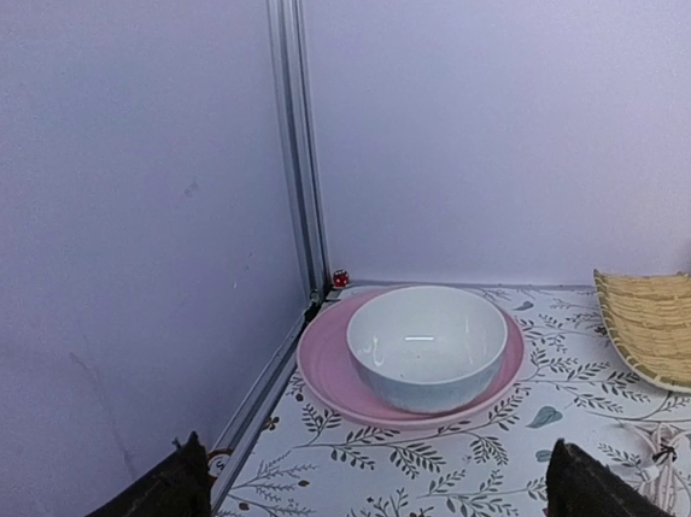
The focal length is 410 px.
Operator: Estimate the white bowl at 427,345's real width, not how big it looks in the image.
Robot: I'd estimate 4.3 inches.
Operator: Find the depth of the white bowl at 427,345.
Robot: Looks like 12.9 inches.
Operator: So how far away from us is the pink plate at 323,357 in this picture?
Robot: Depth: 13.6 inches.
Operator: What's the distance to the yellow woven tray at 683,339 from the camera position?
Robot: It's 12.9 inches away.
